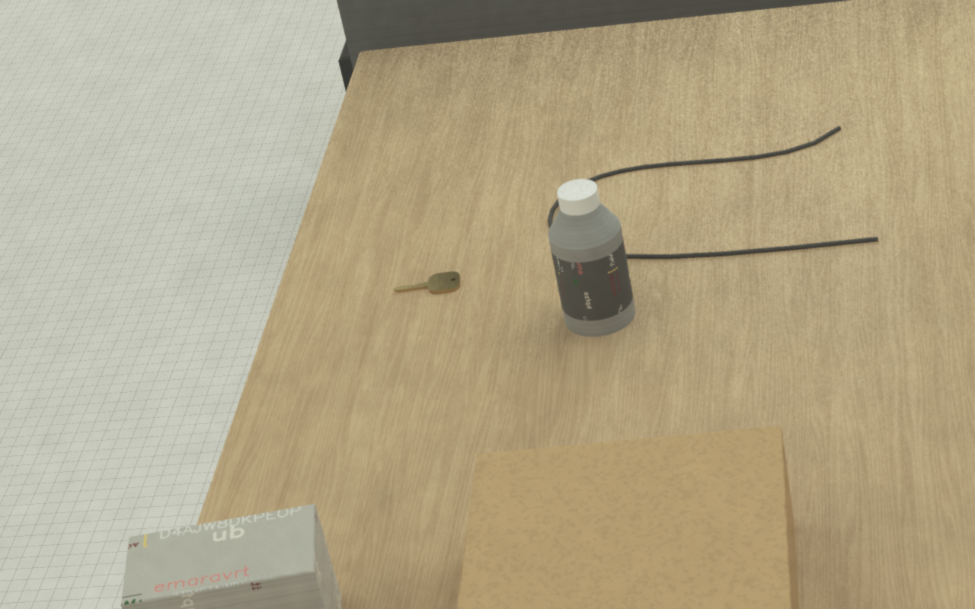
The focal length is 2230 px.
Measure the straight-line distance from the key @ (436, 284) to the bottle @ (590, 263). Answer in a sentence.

It comes to 0.18 metres.

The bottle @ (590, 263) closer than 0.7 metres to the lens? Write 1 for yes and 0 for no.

0

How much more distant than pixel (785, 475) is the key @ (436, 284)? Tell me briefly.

Approximately 0.37 metres.

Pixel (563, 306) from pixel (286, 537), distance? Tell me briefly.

Straight line: 0.36 metres.

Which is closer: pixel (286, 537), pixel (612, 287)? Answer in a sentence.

Pixel (286, 537) sits closer.

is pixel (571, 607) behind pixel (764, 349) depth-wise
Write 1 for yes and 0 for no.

0

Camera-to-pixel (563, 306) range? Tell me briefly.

1.69 metres from the camera.

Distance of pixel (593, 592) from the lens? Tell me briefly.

Roughly 1.32 metres from the viewpoint.

